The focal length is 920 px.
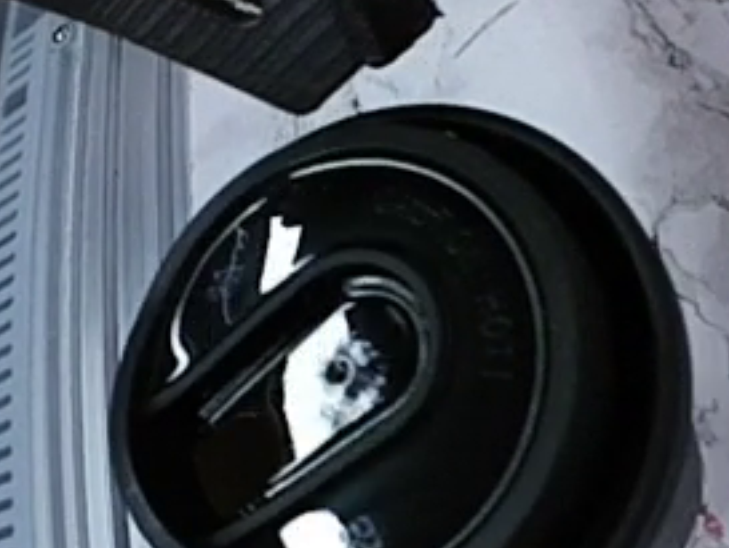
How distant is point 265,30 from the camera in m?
0.123

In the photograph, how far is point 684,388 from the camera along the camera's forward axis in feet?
0.373

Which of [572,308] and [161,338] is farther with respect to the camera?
[161,338]

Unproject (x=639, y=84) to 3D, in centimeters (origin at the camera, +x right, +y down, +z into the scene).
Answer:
(8.1, -5.8, 26.3)

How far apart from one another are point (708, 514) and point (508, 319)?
0.414ft

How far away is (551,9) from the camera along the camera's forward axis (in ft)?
0.950

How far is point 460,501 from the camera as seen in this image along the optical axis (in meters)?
0.106

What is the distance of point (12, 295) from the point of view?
37.8cm

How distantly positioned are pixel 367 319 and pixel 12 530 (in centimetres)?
26.4

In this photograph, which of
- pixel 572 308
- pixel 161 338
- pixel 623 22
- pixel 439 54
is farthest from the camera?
pixel 439 54

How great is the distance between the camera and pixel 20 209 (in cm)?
39.8

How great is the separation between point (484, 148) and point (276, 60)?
3.2 centimetres

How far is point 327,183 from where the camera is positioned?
131 millimetres

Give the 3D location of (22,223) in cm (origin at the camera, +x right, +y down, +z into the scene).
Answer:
(-15.2, -2.4, 39.2)

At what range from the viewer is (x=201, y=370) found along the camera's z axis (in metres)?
0.129

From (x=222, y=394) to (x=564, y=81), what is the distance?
0.183 meters

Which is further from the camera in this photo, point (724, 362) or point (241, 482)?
point (724, 362)

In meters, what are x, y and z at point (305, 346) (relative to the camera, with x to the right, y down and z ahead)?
(-0.008, 0.010, 0.127)

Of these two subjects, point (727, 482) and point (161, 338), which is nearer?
point (161, 338)

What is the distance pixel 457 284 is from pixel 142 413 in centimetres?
4.9

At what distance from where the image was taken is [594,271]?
0.117m

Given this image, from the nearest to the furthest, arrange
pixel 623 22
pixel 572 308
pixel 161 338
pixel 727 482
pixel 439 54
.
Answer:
pixel 572 308, pixel 161 338, pixel 727 482, pixel 623 22, pixel 439 54

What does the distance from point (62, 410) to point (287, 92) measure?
242 mm
